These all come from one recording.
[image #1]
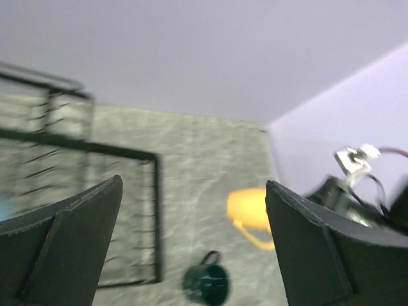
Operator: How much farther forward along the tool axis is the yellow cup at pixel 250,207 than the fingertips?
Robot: ~13.1 cm
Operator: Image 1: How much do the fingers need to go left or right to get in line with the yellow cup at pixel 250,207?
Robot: 8.8 cm right
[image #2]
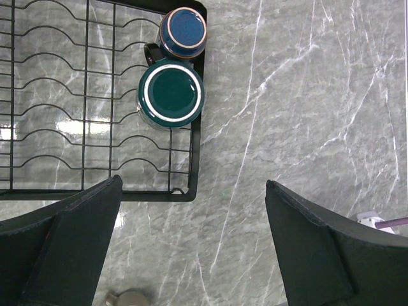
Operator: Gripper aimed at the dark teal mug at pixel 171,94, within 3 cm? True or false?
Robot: False
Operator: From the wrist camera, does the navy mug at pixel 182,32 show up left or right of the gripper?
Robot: Left
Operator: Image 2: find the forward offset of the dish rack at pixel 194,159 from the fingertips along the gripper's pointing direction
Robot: ~15.6 cm
